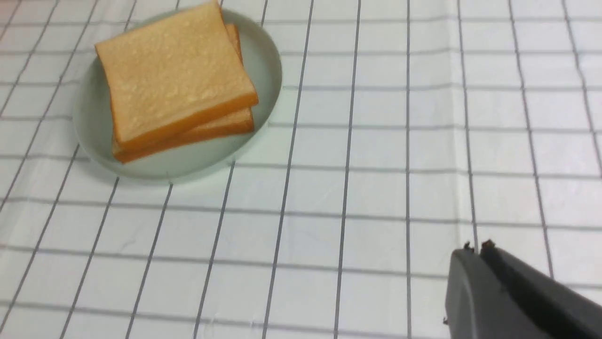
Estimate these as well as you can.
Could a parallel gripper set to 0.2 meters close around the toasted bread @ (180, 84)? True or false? true
